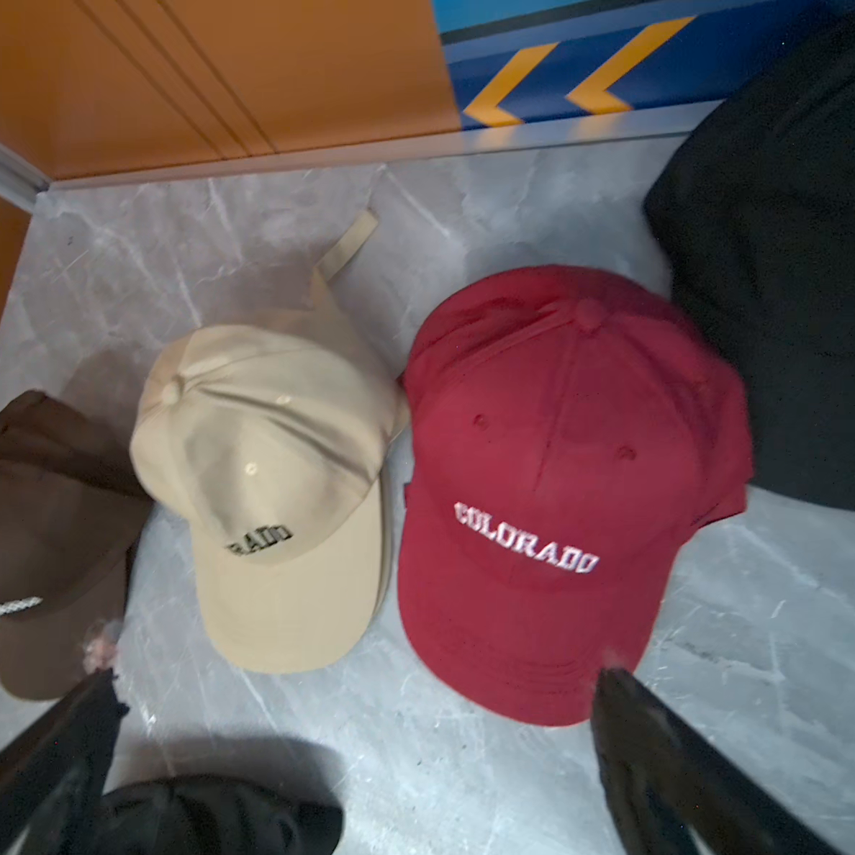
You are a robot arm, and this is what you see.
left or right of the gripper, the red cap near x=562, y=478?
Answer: The answer is right.
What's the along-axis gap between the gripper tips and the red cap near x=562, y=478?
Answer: 5.4 in forward.
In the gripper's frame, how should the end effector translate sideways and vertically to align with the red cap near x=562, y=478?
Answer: Shift 3.9 in right and 1.6 in down.
